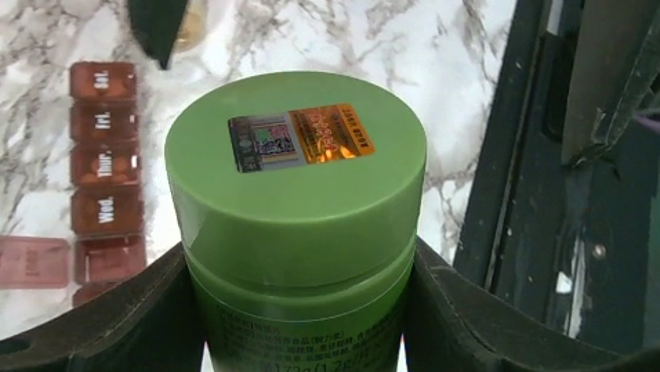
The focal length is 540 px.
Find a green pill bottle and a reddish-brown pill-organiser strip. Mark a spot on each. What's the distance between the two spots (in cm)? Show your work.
Green pill bottle: pixel (296, 168), depth ≈ 9.3 cm
Reddish-brown pill-organiser strip: pixel (24, 263), depth ≈ 28.1 cm
Gap across the image ≈ 16.1 cm
Depth gap = 28.1 - 9.3 = 18.8 cm
Straight-line distance = √(gap across the image² + depth gap²) = √(16.1² + 18.8²) = 24.8 cm
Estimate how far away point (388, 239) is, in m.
0.09
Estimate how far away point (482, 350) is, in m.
0.07
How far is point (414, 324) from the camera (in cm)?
11.8
